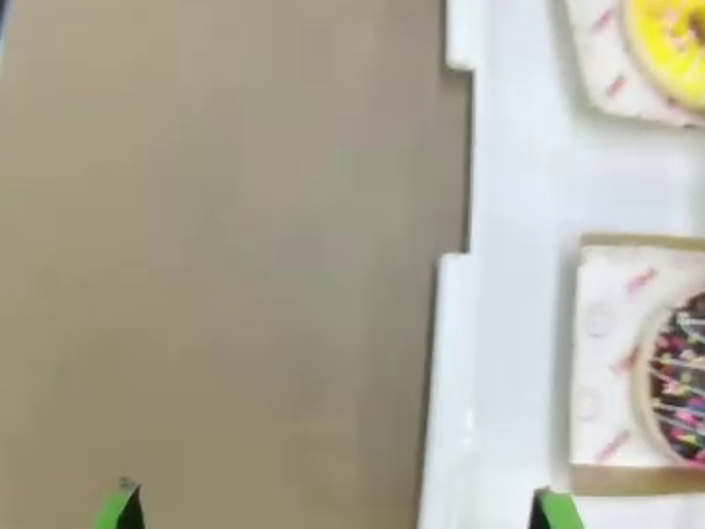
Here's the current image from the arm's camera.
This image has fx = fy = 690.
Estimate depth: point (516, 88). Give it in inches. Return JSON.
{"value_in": 14.5}
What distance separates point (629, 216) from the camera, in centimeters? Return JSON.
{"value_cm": 36.6}
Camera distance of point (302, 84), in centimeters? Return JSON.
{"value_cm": 36.9}
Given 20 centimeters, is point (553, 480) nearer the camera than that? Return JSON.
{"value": false}
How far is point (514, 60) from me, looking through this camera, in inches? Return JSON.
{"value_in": 14.5}
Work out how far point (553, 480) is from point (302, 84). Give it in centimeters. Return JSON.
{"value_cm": 25.1}
